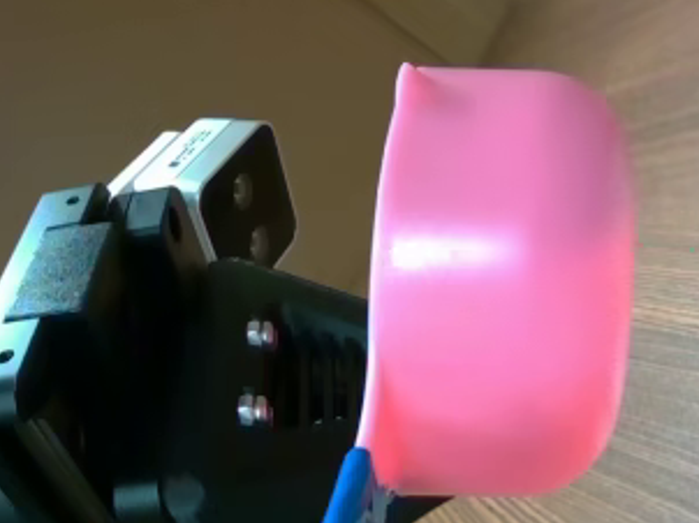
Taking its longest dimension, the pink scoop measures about 6.6 cm.
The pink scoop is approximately 3.6 cm in width.
